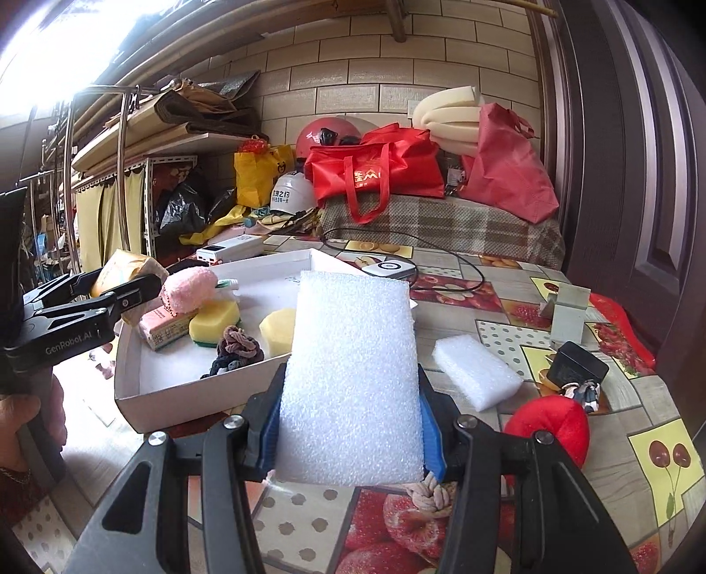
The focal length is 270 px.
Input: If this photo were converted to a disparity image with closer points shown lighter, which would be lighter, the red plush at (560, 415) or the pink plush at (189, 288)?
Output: The red plush
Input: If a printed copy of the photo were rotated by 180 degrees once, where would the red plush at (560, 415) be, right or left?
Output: Left
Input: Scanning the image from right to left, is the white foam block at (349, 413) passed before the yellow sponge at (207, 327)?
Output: Yes
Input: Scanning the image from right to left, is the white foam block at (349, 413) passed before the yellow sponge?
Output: Yes
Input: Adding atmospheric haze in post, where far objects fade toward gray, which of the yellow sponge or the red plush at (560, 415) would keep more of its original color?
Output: The red plush
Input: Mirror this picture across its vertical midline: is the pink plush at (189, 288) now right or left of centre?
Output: Right
